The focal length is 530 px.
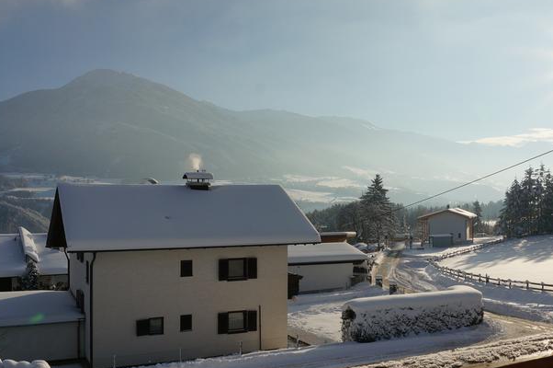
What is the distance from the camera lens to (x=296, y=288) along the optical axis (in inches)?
1231

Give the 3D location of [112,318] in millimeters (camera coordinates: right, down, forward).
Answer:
(-6325, 5219, 20630)

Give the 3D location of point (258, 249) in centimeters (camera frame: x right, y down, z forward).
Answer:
(-77, 290, 2320)

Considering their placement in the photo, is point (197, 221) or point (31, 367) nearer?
point (31, 367)

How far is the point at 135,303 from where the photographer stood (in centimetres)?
2100

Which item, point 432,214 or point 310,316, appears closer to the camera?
point 310,316

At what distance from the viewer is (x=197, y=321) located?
21.8m

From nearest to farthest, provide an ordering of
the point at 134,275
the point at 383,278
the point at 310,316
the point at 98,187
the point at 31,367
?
the point at 31,367 < the point at 134,275 < the point at 98,187 < the point at 310,316 < the point at 383,278

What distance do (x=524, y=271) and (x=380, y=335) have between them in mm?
28945

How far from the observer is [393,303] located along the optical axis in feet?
71.7

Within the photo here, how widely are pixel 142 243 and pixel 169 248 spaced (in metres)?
1.06

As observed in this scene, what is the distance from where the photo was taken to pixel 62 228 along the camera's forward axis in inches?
933

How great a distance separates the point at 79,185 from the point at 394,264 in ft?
130

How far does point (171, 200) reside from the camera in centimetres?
2489

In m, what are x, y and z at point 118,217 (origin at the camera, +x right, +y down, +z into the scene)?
(-6.67, 1.44, 22.75)

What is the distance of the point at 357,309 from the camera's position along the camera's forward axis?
2136 centimetres

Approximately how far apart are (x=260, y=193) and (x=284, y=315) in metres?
6.62

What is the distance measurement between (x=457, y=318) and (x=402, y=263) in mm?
34550

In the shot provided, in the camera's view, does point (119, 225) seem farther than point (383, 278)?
No

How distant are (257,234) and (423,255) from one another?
1818 inches

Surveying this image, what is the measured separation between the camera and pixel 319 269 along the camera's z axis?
40478 millimetres

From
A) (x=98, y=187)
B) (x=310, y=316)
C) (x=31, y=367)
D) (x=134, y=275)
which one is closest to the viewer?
(x=31, y=367)

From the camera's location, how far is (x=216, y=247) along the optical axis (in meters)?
22.3
